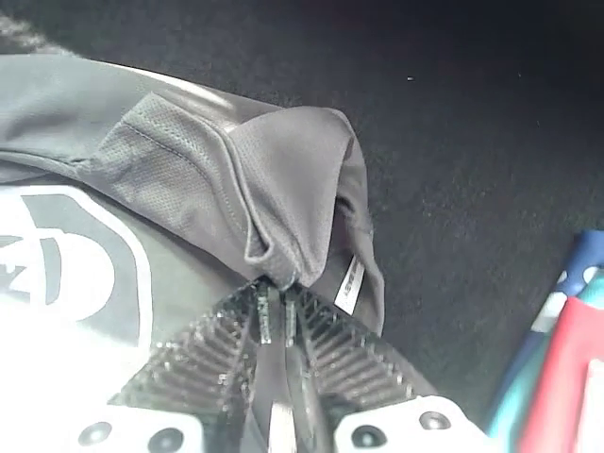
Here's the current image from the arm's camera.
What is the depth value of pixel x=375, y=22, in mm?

The depth is 222mm.

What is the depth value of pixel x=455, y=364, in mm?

The depth is 226mm.

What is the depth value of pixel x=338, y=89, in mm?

The depth is 220mm.

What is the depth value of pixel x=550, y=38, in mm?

The depth is 234mm.

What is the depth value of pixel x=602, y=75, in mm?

The depth is 238mm.

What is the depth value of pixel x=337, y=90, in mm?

The depth is 220mm.

